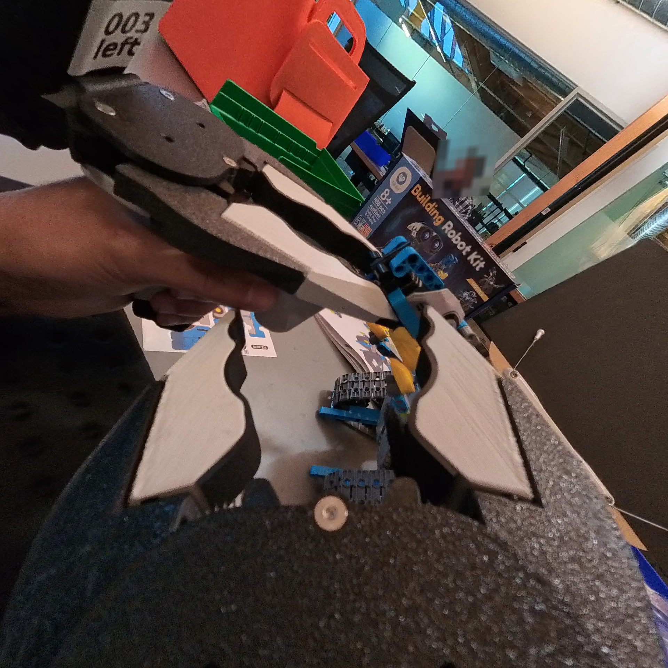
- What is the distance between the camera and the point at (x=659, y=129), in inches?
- Estimated at 42.9 inches.
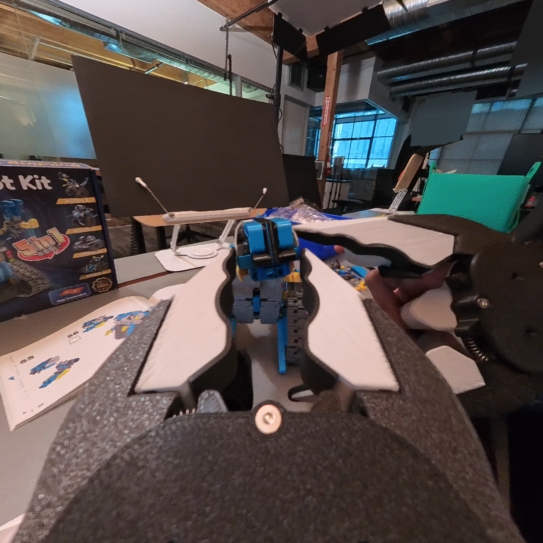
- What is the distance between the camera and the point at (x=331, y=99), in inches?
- Estimated at 158.5 inches.
